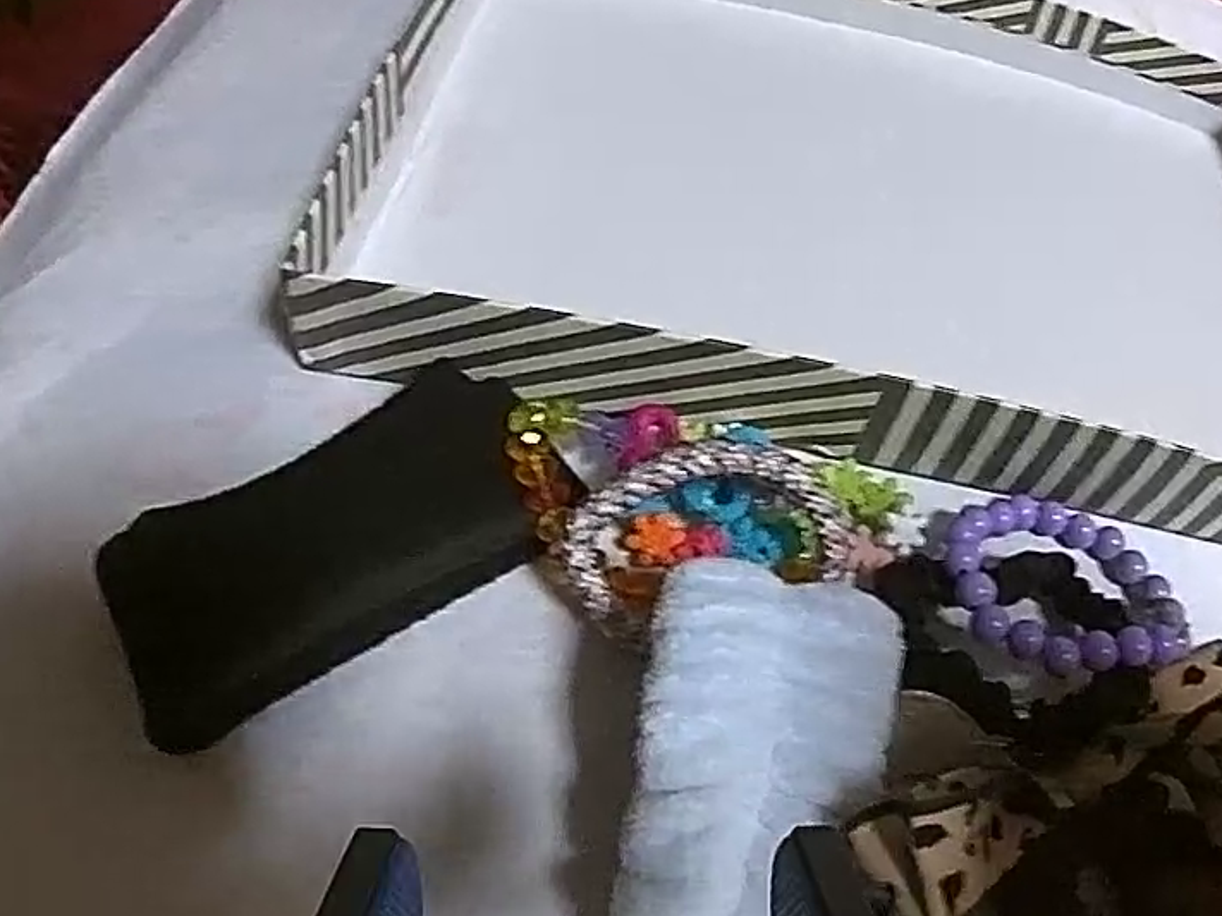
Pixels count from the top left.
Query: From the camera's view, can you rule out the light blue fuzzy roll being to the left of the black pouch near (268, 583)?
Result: Yes
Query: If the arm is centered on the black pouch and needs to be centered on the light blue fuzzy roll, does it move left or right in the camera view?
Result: Right
